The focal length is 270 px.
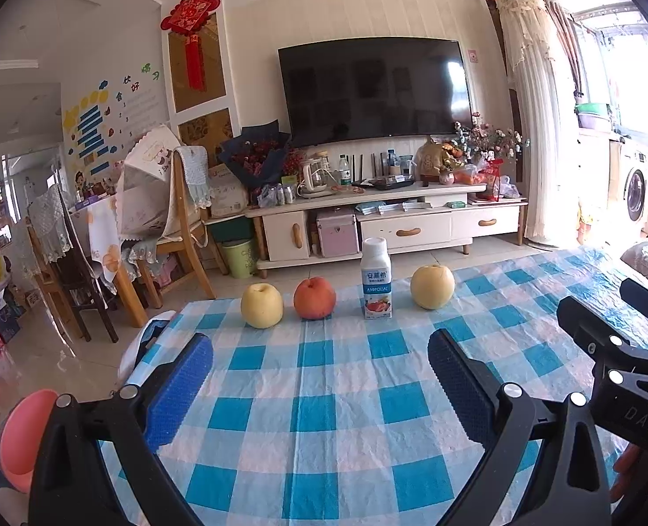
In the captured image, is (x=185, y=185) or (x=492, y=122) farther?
(x=492, y=122)

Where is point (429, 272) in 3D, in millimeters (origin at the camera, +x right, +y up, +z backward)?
(176, -15, -424)

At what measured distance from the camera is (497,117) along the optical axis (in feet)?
4.62

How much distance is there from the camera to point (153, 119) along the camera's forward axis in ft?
4.98

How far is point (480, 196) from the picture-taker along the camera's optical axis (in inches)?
56.57

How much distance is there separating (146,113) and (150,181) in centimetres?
84.6

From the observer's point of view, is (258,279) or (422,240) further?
(258,279)

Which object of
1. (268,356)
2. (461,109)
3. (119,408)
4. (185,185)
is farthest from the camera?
(461,109)

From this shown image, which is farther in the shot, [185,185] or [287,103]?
[287,103]

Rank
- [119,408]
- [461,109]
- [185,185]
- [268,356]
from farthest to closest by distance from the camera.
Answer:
[461,109]
[185,185]
[268,356]
[119,408]

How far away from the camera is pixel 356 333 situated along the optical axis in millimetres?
424

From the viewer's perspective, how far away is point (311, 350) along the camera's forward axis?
0.40 m

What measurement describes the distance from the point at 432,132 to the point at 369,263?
4.938ft

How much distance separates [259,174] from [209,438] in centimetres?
140.5

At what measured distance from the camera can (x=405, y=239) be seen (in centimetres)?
149.6

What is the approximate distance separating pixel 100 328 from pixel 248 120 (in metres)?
1.71

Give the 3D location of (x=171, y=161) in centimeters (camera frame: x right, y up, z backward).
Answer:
(-81.0, 53.8, -119.1)

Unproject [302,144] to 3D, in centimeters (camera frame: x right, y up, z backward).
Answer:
(-12.9, 73.4, -155.1)

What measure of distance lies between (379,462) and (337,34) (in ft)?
6.53

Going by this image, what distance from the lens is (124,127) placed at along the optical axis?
60.33 inches

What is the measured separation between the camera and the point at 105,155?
5.323ft

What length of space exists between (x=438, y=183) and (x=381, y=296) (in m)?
1.32

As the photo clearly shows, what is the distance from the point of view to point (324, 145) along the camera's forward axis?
1586 mm
